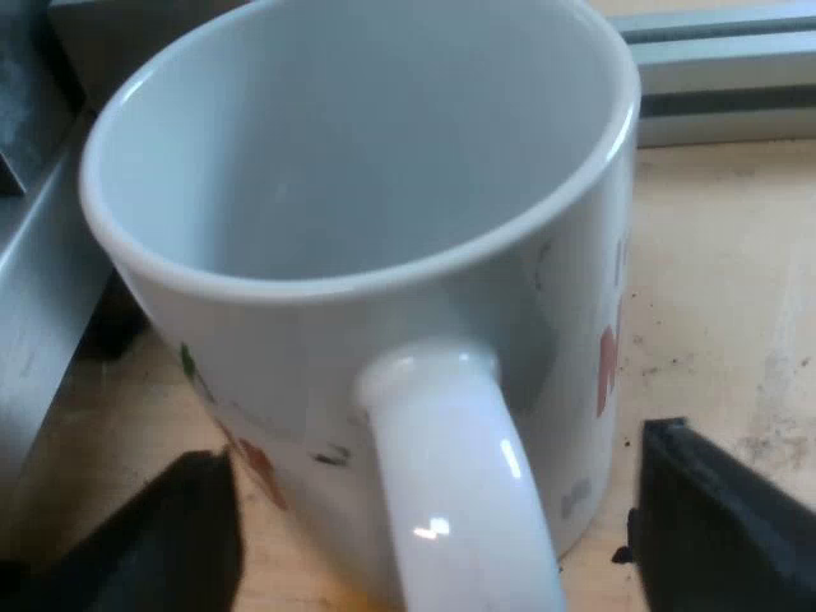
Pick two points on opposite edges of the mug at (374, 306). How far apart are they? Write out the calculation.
Actual size ≈ 7.3 cm
Endpoints: (140, 306), (619, 306)
Size in pixels = 619 − 140 = 479 px
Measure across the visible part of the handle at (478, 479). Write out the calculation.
Actual size ≈ 1.7 cm
Endpoints: (387, 501), (530, 468)
Size in pixels = √((530 − 387)² + (501 − 468)²) = 147 px
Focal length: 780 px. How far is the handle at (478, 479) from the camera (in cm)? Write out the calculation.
Depth = focal length × actual size / size in pixels = 780 × 1.7 / 147 = 9.0 cm
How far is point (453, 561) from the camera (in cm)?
8.3
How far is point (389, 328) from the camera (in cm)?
9.6
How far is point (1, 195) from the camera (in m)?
0.19
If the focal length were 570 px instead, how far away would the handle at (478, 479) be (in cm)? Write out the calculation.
Depth = focal length × actual size / size in pixels = 570 × 1.7 / 147 = 6.6 cm
